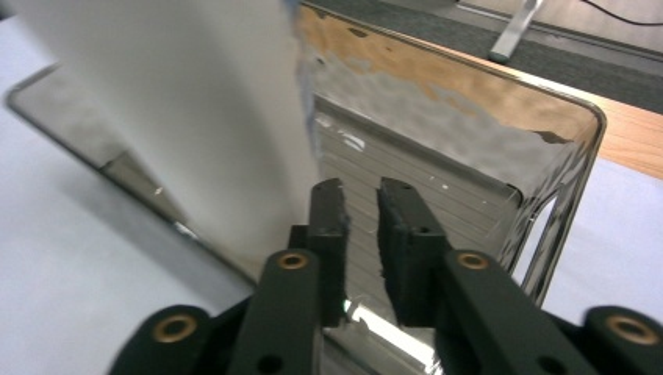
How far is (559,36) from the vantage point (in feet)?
4.110

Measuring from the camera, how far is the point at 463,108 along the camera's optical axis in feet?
0.654

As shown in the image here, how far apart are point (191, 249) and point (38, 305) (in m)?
0.090

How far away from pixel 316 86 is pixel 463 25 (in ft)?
4.285

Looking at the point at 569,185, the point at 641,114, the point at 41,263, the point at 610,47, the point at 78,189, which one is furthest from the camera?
the point at 610,47

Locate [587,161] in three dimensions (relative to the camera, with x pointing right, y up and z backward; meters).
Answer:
(0.106, 0.010, -0.140)

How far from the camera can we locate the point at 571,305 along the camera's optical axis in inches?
7.14

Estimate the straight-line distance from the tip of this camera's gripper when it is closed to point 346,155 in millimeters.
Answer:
130

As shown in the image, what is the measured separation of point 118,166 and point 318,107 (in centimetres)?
15.2

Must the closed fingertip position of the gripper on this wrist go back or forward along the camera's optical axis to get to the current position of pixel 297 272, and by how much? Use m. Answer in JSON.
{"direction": "back", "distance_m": 0.046}

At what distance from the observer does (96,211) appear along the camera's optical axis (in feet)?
0.743

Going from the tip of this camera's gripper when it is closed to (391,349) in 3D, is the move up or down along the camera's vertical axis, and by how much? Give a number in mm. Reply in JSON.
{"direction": "down", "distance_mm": 76}

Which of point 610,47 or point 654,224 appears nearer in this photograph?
point 654,224

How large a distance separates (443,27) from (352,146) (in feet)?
4.294

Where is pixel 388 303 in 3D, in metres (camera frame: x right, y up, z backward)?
(0.031, -0.064, -0.185)

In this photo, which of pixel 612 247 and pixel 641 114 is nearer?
pixel 612 247

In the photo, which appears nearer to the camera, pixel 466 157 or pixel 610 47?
pixel 466 157

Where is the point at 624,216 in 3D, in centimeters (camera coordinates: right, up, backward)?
(18.1, -1.8, -20.7)

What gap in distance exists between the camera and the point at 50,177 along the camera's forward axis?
0.798 ft

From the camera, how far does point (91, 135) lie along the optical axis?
227 millimetres

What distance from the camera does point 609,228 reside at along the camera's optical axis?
0.203 m

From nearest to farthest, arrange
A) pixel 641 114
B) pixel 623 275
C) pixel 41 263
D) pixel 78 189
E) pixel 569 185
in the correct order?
pixel 569 185
pixel 623 275
pixel 41 263
pixel 78 189
pixel 641 114

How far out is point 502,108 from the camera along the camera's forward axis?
18.5 centimetres

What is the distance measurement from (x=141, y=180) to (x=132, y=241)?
4.4 cm

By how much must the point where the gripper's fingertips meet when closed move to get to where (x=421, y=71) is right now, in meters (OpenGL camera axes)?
(0.044, 0.074, -0.084)

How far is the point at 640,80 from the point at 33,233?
156.5 centimetres

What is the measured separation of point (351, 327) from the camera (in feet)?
0.587
